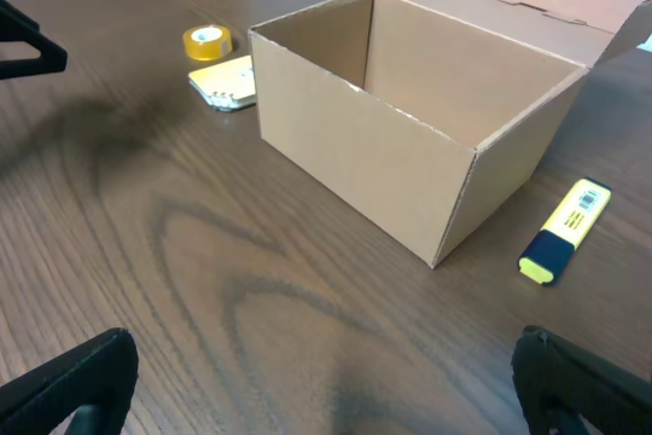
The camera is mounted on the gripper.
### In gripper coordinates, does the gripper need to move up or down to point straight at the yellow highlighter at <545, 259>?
down

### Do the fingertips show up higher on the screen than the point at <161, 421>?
yes

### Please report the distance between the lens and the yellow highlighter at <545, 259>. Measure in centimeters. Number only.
25.2

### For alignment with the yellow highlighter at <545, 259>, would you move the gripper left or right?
right

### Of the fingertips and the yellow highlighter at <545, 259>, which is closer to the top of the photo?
the yellow highlighter at <545, 259>

